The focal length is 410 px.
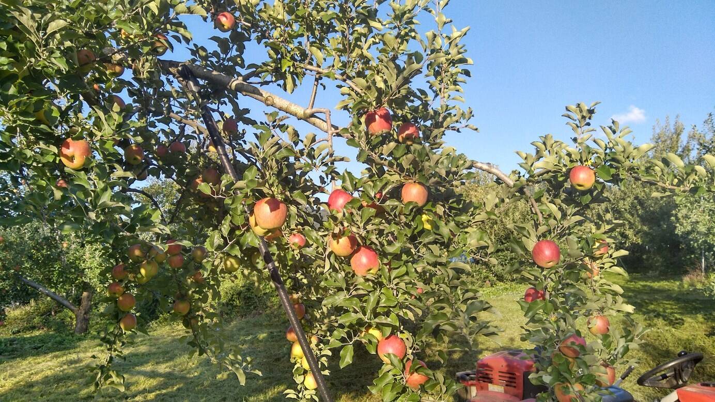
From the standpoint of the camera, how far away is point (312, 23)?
2129 mm

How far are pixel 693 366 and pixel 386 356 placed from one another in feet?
9.36

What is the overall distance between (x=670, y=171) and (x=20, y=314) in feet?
49.2

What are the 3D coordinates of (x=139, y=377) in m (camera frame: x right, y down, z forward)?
(-3.38, 2.74, 6.29)

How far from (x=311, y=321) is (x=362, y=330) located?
28.9 inches

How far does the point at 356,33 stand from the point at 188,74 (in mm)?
1049

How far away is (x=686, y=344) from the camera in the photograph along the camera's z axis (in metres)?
6.65

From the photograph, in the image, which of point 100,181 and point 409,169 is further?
point 409,169

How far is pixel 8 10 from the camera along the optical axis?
129 centimetres

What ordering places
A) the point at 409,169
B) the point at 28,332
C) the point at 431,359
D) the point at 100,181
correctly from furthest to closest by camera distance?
the point at 28,332, the point at 431,359, the point at 409,169, the point at 100,181

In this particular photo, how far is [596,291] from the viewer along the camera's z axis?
1778 millimetres

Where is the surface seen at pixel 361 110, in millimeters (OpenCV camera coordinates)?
(18, -410, 1844)

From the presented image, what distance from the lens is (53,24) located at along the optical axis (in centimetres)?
135

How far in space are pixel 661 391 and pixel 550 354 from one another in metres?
5.20

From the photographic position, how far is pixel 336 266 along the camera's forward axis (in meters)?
1.71

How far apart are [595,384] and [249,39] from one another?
2.45 meters

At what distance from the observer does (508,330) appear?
27.6ft

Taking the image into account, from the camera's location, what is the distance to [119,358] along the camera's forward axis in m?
2.55

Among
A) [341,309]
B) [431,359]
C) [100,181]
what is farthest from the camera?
[431,359]

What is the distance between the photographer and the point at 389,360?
1.49 meters

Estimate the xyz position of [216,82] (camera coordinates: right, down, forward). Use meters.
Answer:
(-0.82, -0.69, 2.37)

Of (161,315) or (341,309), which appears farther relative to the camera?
(161,315)

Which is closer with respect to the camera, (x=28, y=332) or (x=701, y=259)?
(x=28, y=332)
